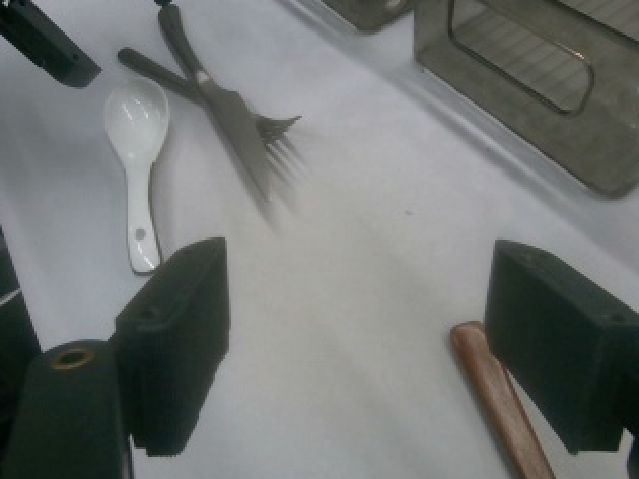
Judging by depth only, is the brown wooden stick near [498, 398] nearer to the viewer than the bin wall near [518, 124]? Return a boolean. true
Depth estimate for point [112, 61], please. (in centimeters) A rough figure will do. 33 centimeters
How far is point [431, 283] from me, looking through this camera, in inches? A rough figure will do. 8 inches
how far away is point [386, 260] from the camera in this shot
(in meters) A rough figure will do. 0.21 meters
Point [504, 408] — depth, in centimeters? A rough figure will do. 17 centimeters
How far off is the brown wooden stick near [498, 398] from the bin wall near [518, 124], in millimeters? 141 millimeters
